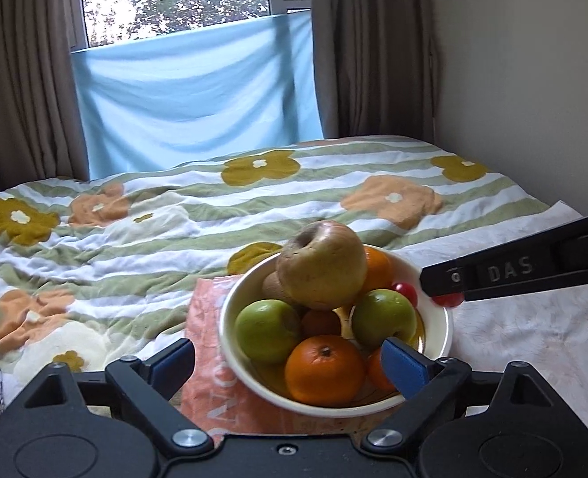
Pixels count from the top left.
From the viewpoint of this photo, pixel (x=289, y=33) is 134 centimetres away.
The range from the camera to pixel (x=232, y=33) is 127 centimetres.
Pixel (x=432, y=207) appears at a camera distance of 85 centimetres.
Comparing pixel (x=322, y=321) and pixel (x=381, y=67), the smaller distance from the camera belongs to pixel (x=322, y=321).
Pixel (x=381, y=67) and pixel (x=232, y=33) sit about 69 centimetres from each other.
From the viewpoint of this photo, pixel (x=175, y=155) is 146 centimetres away.
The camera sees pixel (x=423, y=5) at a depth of 115 centimetres.
